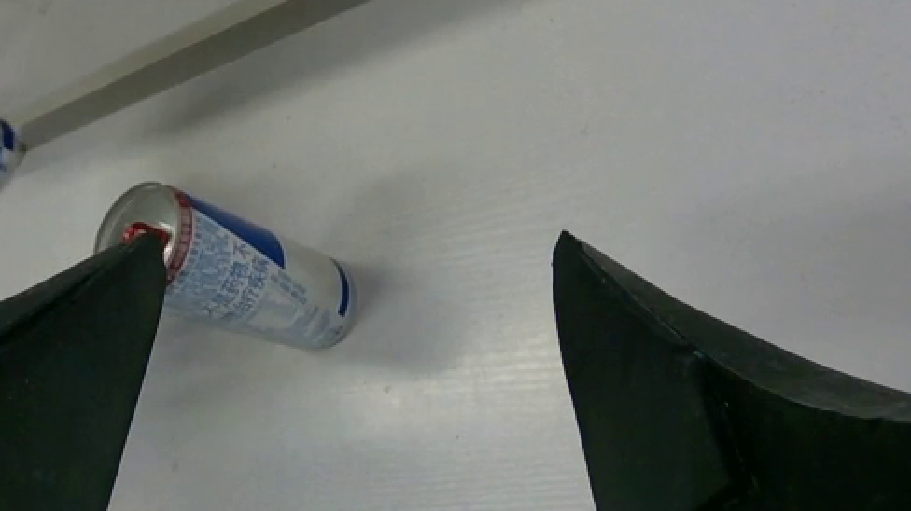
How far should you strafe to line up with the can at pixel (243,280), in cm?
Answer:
The lateral offset of the can at pixel (243,280) from the gripper fingertips is 5.6 cm left.
